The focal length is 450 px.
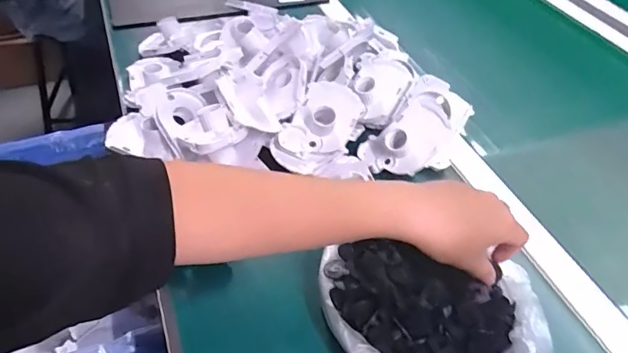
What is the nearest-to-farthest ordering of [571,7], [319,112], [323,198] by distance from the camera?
[323,198]
[319,112]
[571,7]

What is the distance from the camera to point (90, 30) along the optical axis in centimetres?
112.2

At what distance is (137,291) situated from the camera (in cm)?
31.8

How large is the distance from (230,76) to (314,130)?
11.6 cm

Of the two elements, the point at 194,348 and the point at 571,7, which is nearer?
the point at 194,348

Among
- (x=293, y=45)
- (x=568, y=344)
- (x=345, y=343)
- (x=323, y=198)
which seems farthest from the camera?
(x=293, y=45)

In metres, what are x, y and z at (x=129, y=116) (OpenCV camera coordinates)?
(-0.221, -0.072, 0.540)

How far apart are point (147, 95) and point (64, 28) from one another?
2.704ft

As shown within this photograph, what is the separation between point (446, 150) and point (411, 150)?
41 millimetres

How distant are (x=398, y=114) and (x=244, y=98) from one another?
0.583ft

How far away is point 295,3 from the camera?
0.75m

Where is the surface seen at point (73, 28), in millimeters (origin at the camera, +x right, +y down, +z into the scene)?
(-604, -373, 1134)

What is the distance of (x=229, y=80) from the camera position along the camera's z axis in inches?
19.95

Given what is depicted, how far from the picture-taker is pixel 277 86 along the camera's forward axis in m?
0.54

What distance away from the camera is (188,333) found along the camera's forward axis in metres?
0.38

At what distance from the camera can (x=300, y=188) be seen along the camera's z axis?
1.015 feet

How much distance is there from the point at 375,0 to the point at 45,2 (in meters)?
1.10

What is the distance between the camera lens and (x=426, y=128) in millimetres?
501

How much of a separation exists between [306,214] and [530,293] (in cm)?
21.8

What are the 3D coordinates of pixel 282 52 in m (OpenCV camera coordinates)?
(-0.039, -0.156, 0.566)

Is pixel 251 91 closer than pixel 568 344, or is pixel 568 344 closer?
pixel 568 344

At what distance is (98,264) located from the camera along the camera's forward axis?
0.27 metres

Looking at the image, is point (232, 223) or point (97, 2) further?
point (97, 2)
